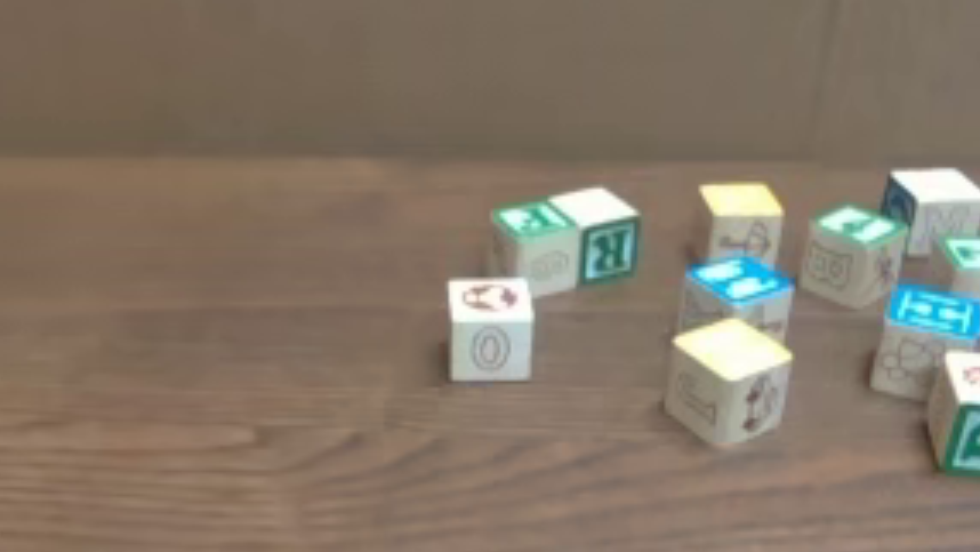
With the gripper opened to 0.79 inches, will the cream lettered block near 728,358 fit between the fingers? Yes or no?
No
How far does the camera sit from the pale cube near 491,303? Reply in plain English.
The image puts the pale cube near 491,303 at a depth of 16.7 inches.
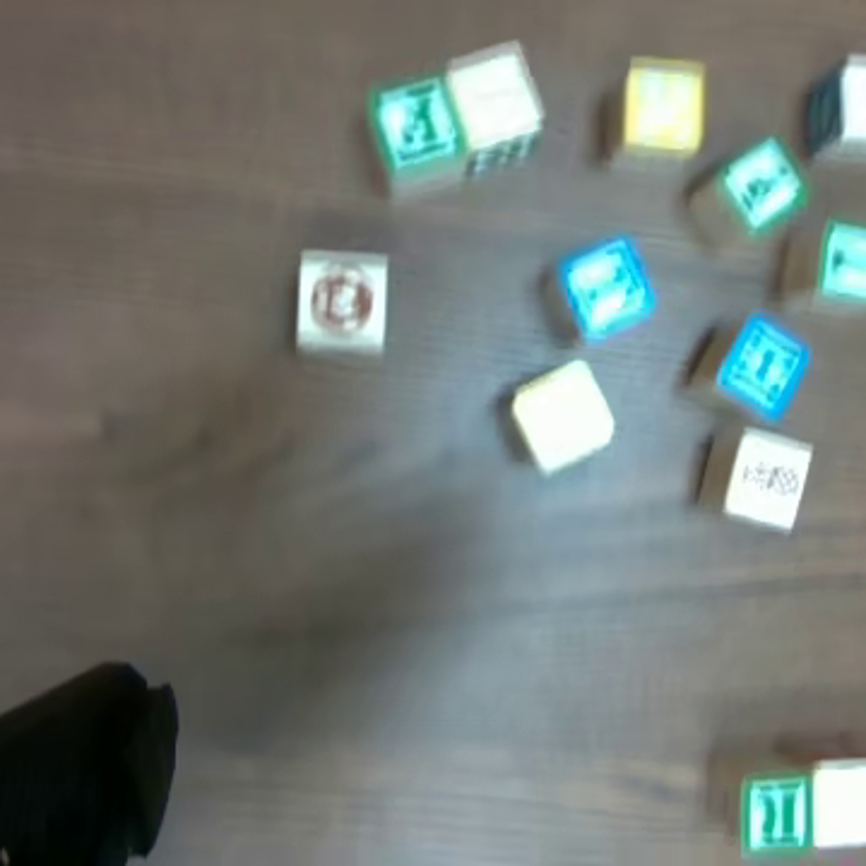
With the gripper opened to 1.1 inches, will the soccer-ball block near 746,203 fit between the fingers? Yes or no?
No
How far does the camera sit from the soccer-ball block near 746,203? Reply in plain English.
The image puts the soccer-ball block near 746,203 at a depth of 12.0 inches.
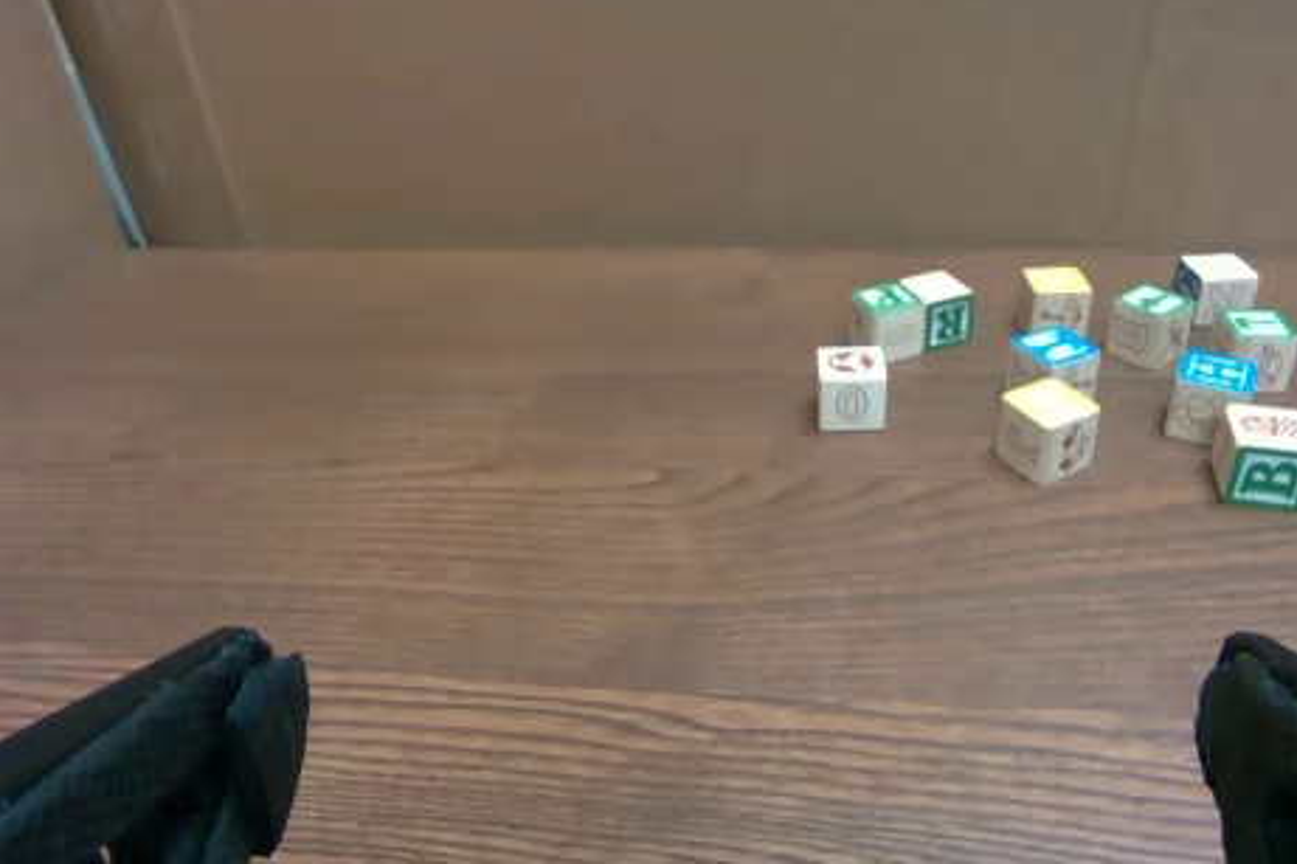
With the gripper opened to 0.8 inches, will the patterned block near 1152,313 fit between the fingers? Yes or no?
No
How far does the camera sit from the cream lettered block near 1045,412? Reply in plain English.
The image puts the cream lettered block near 1045,412 at a depth of 15.0 inches.
